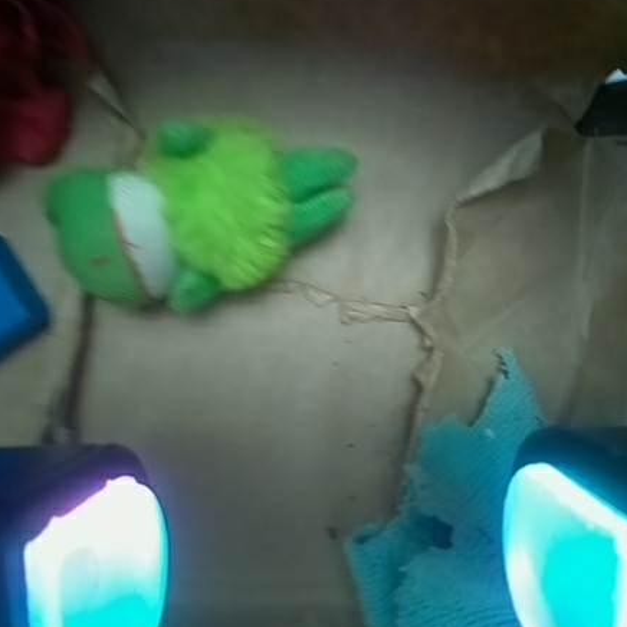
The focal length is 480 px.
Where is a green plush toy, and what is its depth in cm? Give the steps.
Position in the image: (214, 206)
Edge pixels: (62, 259), (348, 153)
Apparent size = sqrt((348 - 62)**2 + (259 - 153)**2) = 305 px
Physical size ~ 7.5 cm
Distance = focal length * physical size / apparent size = 480 * 7.5 / 305 = 11.8 cm
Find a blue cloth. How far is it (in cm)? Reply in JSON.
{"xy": [429, 570], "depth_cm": 11.0}
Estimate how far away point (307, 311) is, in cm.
14.9
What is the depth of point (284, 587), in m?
0.146
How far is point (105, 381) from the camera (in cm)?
14.0
